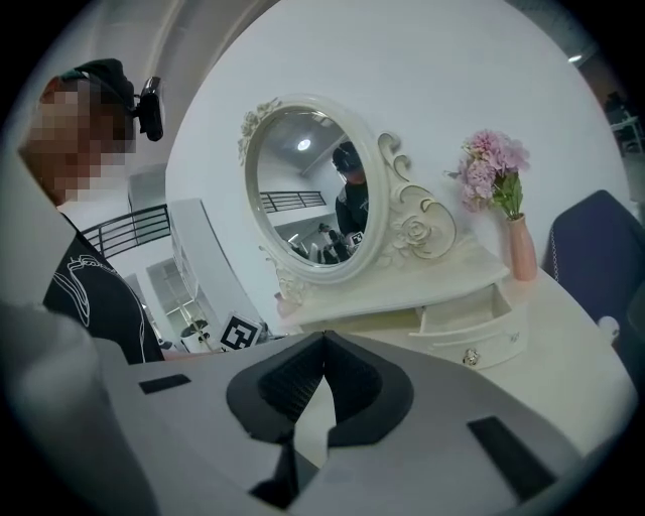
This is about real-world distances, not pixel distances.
The distance separating the spot at pixel 222,303 and the spot at pixel 196,172 is roughly 1121 millimetres.
The estimated distance from the spot at pixel 443,254 to the spot at pixel 212,167 is 1259 millimetres.
Along the camera's viewing axis, the spot at pixel 443,254 is 293 millimetres out.
Looking at the spot at pixel 186,224 and the spot at pixel 306,119, what sits nearer the lens is the spot at pixel 306,119.
The scene depth at the spot at pixel 196,172 is 982 millimetres.
